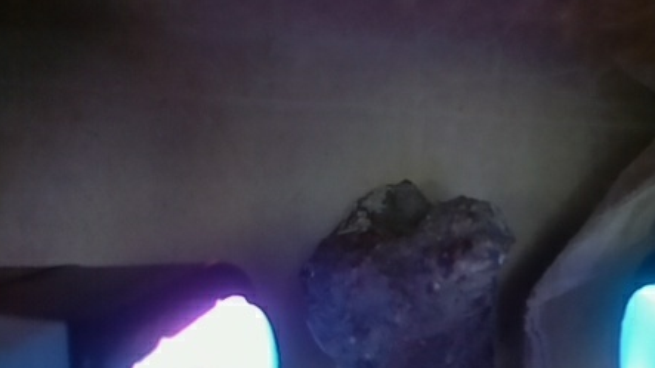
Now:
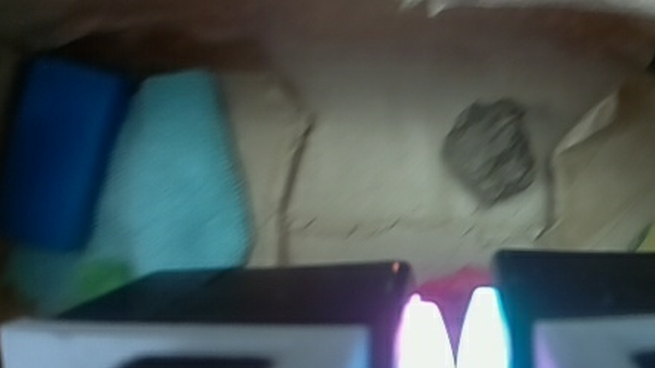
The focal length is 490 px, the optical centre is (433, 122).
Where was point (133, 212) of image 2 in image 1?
out of view
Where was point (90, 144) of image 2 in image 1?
out of view
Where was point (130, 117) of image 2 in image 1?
out of view
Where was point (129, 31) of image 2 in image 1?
out of view
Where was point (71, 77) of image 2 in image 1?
out of view
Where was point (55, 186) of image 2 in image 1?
out of view
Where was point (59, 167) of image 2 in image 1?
out of view
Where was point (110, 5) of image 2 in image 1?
out of view
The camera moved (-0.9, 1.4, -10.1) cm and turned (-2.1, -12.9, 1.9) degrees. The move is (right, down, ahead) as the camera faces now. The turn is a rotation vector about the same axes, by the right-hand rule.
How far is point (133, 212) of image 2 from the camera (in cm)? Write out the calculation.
Same point in image 1: out of view, so can't triangulate
Depth ≈ 15.8 cm
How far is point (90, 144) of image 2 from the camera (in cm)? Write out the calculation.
Same point in image 1: out of view, so can't triangulate
Depth ≈ 15.9 cm
